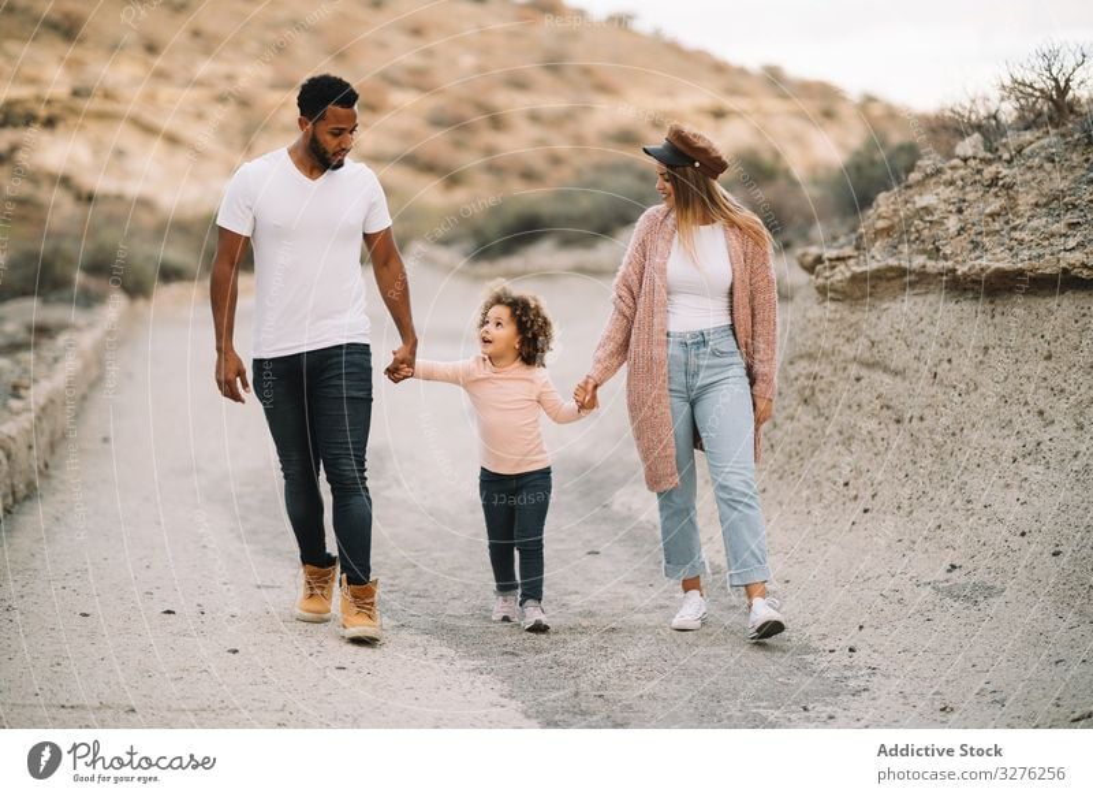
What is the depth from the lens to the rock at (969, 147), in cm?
756.2
